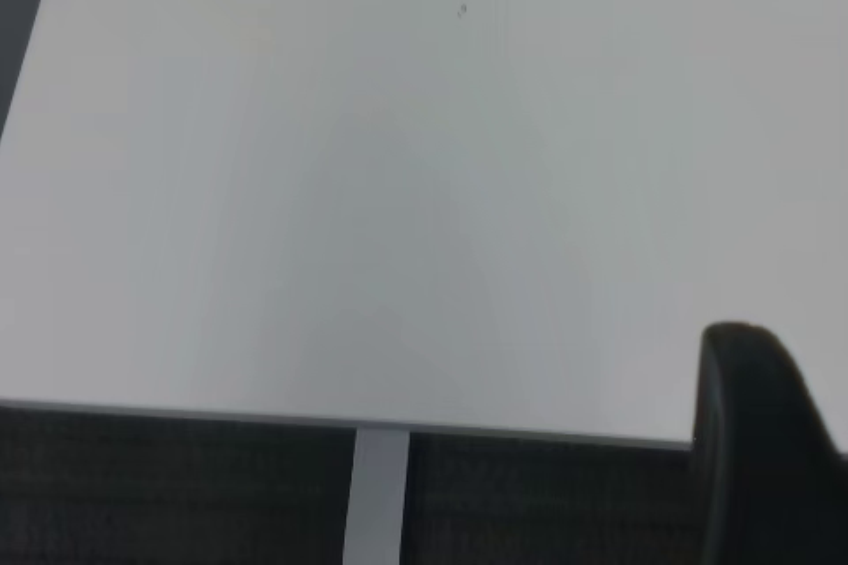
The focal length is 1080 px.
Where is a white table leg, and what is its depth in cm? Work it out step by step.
Location: (375, 497)
Endpoints: (350, 495), (403, 500)
Size in pixels = √((403 - 350)² + (500 - 495)²) = 53 px
Physical size ≈ 5.7 cm
Distance from the camera = focal length × physical size / size in pixels = 1080 × 5.7 / 53 = 116.2 cm
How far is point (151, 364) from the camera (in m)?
0.474
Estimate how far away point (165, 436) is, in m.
1.216
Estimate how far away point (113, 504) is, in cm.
118.6
